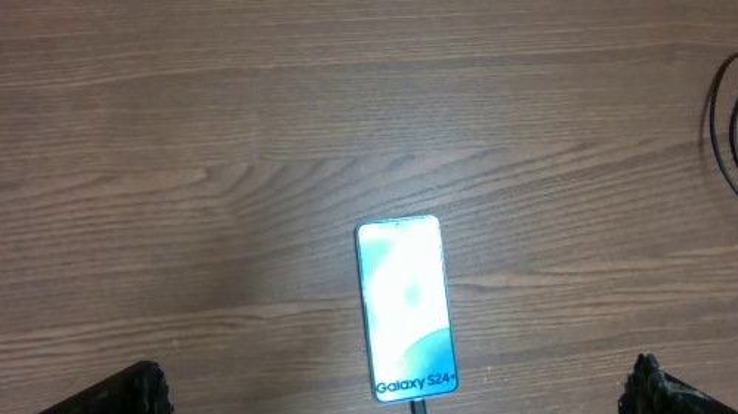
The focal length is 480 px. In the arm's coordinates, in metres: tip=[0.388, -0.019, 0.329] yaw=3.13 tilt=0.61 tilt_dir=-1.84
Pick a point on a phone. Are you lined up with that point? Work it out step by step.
Phone: pixel (404, 286)
Going straight down, the gripper lands at: (335, 308)
Offset right in the image ≈ 0.060 m
Offset up in the image ≈ 0.020 m
Image right, in the arm's axes = (cos(yaw), sin(yaw)) = (cos(3.13), sin(3.13)) = (-1.000, 0.012)
Image up, in the arm's axes = (-sin(yaw), cos(yaw)) = (-0.012, -1.000)
Move = offset right × image right + offset up × image up = 0.060 × (-1.000, 0.012) + 0.020 × (-0.012, -1.000) = (-0.060, -0.019) m
Target = tip + move = (0.388, -0.019) + (-0.060, -0.019) = (0.328, -0.038) m
Length of the move = √((-0.060)² + (-0.019)²) = 0.063 m
Lined up (within 0.02 m)? 0.063 ≥ 0.02, so no
